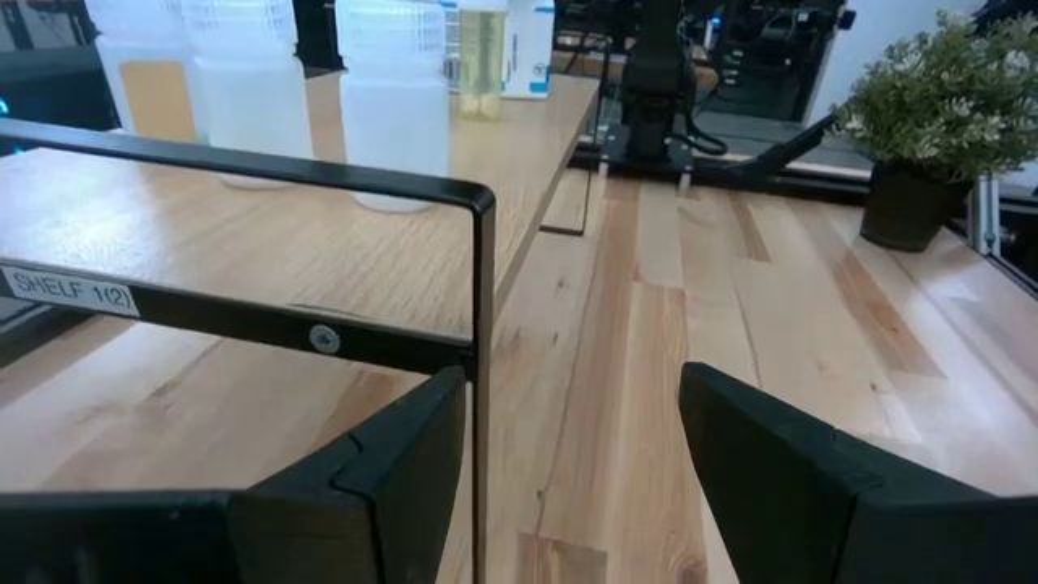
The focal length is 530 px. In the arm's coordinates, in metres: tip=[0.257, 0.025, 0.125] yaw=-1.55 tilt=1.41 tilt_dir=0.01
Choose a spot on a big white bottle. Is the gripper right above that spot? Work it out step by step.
Big white bottle: pixel (141, 39)
Where the gripper would land: below the image
Error right in the image: about -0.149 m
Error up in the image: about 0.115 m
Image right, in the arm's axes = (cos(yaw), sin(yaw)) = (cos(-1.55), sin(-1.55)) = (0.021, -1.000)
Image up, in the arm's axes = (-sin(yaw), cos(yaw)) = (1.000, 0.021)
Move = error right * image right + error up * image up = -0.149 * (0.021, -1.000) + 0.115 * (1.000, 0.021) = (0.112, 0.151) m
Goal = tip + move = (0.257, 0.025) + (0.112, 0.151) = (0.369, 0.176) m
Length of the move = sqrt(0.112^2 + 0.151^2) = 0.188 m
Lined up (within 0.02 m)? 0.188 >= 0.02, so no
